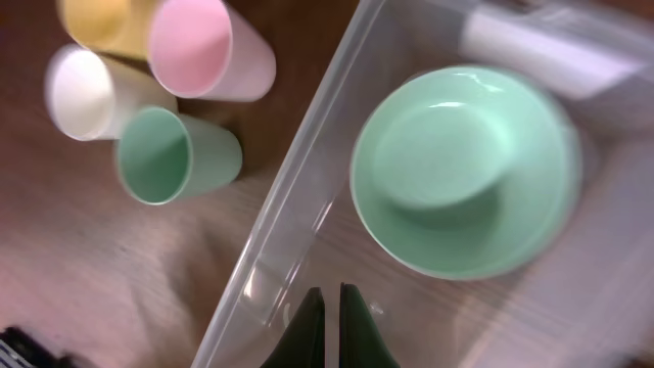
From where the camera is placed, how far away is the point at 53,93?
11.53 inches

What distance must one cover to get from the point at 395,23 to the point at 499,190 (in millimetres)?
126

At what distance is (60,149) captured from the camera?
0.420m

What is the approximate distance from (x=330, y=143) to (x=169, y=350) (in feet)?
1.051

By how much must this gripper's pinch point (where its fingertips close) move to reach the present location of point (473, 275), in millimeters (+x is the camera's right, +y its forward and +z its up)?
(87, 98, -19)

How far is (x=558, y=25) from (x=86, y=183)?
1.583ft

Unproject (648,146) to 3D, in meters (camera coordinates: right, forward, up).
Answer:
(0.212, 0.215, 0.024)

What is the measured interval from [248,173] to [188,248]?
113 millimetres

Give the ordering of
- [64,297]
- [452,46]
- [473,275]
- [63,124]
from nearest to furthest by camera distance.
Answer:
[473,275], [452,46], [63,124], [64,297]

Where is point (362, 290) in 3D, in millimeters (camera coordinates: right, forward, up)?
(33, 290, -95)

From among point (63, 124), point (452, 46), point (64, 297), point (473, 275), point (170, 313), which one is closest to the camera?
point (473, 275)

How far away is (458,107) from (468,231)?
8.0 cm

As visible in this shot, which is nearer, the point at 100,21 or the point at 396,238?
the point at 396,238

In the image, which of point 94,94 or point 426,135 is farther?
point 94,94

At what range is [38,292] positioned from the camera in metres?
0.456

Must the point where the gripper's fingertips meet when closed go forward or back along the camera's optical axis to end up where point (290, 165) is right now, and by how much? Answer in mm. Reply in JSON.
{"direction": "forward", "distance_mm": 105}

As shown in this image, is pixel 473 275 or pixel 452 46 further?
pixel 452 46

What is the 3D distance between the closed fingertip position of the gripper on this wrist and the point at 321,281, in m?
0.216

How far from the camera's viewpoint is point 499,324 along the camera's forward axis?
25.3 centimetres

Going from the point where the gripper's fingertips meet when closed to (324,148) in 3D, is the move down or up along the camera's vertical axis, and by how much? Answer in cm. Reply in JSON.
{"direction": "up", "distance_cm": 5.8}

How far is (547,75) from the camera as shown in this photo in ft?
0.621

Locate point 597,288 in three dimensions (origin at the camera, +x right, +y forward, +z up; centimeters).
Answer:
(19.1, 23.0, -7.4)

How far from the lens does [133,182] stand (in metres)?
0.269

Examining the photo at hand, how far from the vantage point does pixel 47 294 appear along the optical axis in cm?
44.9

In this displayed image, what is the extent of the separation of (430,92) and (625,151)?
144mm

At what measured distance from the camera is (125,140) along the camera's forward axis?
0.271 m

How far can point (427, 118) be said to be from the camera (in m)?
0.214
